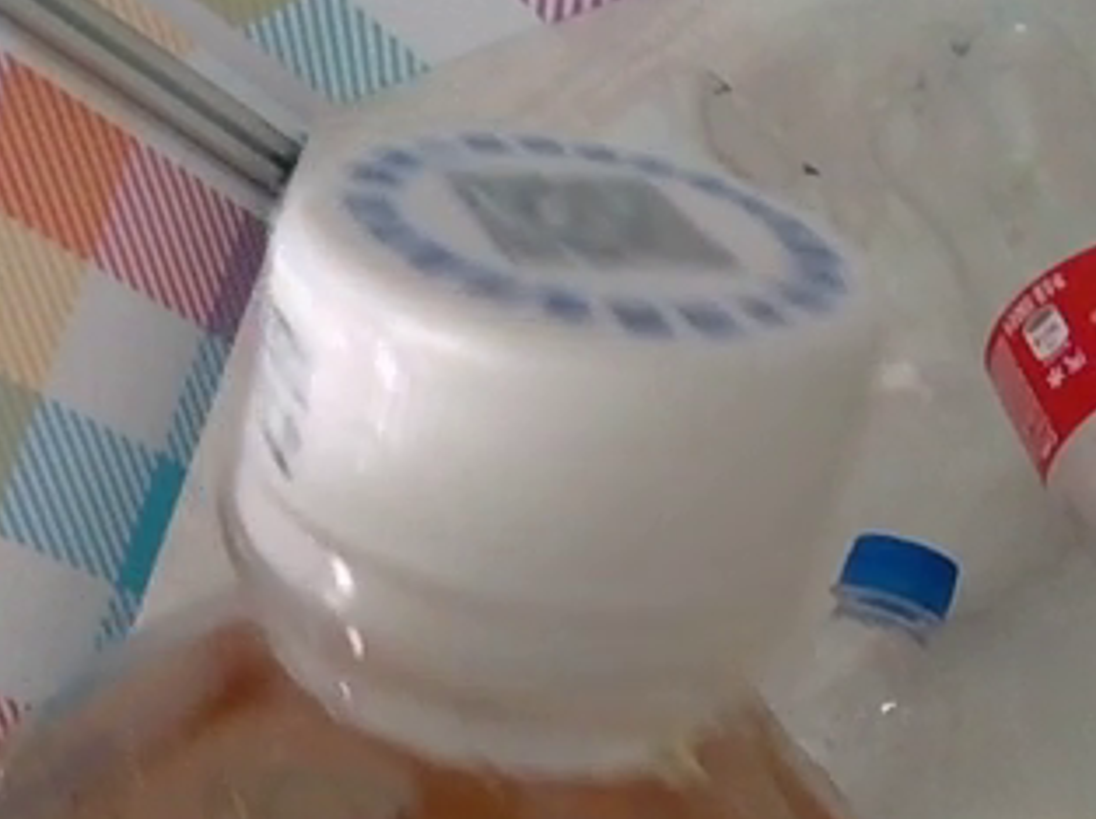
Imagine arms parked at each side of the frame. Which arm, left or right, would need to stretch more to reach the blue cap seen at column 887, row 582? left
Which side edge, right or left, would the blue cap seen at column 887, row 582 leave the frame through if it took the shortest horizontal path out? right
